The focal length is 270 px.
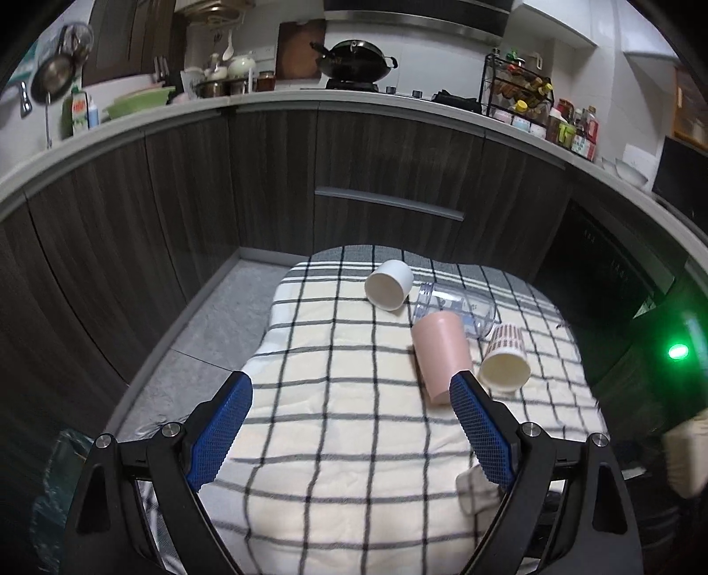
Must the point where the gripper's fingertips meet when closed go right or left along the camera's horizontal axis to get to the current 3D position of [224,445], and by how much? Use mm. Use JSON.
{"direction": "left", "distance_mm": 43}

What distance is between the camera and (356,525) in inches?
7.98

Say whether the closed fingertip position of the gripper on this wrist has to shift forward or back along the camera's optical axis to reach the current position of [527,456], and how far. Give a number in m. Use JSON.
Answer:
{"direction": "back", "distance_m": 0.075}

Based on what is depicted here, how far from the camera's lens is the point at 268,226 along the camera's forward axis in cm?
117.7

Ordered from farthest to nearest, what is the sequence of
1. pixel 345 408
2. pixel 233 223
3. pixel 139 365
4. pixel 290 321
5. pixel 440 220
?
pixel 233 223
pixel 440 220
pixel 139 365
pixel 290 321
pixel 345 408

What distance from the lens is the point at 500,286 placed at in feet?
1.740

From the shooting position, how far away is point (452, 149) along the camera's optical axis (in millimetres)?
814

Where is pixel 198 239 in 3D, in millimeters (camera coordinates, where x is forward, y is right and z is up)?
(938, -603, 240)

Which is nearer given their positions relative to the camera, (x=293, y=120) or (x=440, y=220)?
(x=293, y=120)

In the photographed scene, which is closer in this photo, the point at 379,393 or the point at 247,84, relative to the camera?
the point at 379,393

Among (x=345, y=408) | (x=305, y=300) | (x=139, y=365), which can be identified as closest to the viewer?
(x=345, y=408)

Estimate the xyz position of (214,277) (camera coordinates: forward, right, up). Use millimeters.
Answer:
(1122, -618, 102)

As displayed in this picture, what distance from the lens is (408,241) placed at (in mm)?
1103

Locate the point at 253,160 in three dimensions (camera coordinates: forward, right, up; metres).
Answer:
(0.974, -0.405, 0.580)

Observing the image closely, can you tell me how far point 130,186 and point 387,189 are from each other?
2.911 feet

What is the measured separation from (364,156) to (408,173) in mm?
174

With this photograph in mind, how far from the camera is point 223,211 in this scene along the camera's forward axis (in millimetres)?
1056

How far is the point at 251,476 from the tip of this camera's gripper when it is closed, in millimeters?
200

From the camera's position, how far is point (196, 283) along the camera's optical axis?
991 millimetres

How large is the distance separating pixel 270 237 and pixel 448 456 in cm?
117.3

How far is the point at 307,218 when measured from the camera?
1118 mm

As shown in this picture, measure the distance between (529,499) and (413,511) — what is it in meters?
0.248

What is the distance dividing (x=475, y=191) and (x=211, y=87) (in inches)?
57.95

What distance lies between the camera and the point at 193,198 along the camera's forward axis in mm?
830

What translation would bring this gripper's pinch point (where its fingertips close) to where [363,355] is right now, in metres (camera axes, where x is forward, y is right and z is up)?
(0.244, 0.018, -0.043)

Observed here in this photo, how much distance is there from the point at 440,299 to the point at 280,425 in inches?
11.19

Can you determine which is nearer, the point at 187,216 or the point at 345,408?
the point at 345,408
